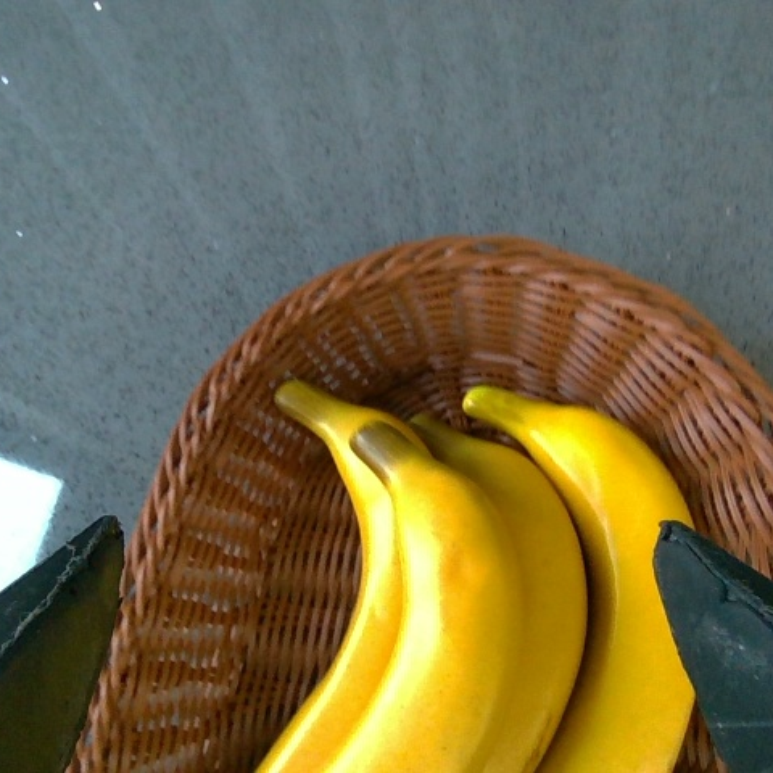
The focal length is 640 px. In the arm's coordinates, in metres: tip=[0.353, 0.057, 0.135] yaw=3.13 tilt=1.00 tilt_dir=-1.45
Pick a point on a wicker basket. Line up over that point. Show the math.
Wicker basket: at (242, 559)
Where the gripper would land: (426, 626)
Error right in the picture: about -0.082 m
Error up in the picture: about 0.035 m
Picture right, in the arm's axes = (cos(yaw), sin(yaw)) = (cos(3.13), sin(3.13)) = (-1.000, 0.012)
Picture up, in the arm's axes = (-sin(yaw), cos(yaw)) = (-0.012, -1.000)
Move = error right * picture right + error up * picture up = -0.082 * (-1.000, 0.012) + 0.035 * (-0.012, -1.000) = (0.082, -0.036) m
Target = tip + move = (0.353, 0.057) + (0.082, -0.036) = (0.435, 0.021) m
Length of the move = sqrt(0.082^2 + (-0.036)^2) = 0.090 m
Lined up before the move (within 0.02 m)? 0.090 >= 0.02, so no
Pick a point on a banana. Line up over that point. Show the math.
Banana: at (628, 712)
Where the gripper would land: (426, 626)
Error right in the picture: about 0.063 m
Error up in the picture: about -0.023 m
Picture right, in the arm's axes = (cos(yaw), sin(yaw)) = (cos(3.13), sin(3.13)) = (-1.000, 0.012)
Picture up, in the arm's axes = (-sin(yaw), cos(yaw)) = (-0.012, -1.000)
Move = error right * picture right + error up * picture up = 0.063 * (-1.000, 0.012) + (-0.023) * (-0.012, -1.000) = (-0.063, 0.024) m
Target = tip + move = (0.353, 0.057) + (-0.063, 0.024) = (0.290, 0.081) m
Length of the move = sqrt((-0.063)^2 + 0.024^2) = 0.067 m
Lined up before the move (within 0.02 m)? 0.067 >= 0.02, so no
